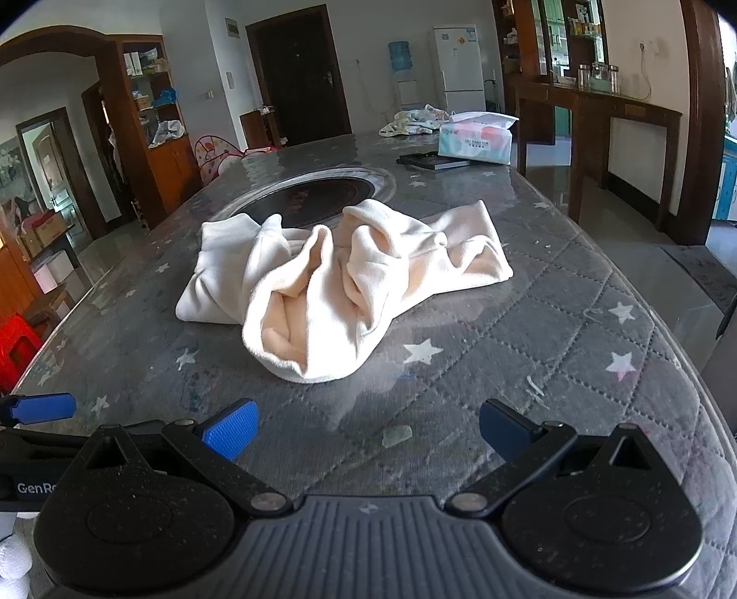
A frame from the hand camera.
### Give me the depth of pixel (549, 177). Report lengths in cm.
Around 223.7 centimetres.

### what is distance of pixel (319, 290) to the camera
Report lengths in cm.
Around 22.0 centimetres.

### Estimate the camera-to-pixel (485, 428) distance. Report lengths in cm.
Around 12.3 centimetres.

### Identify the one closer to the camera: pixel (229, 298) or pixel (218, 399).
Pixel (218, 399).

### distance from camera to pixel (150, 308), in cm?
Around 31.8 centimetres.

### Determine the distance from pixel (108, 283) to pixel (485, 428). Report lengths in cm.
Around 54.5 centimetres.

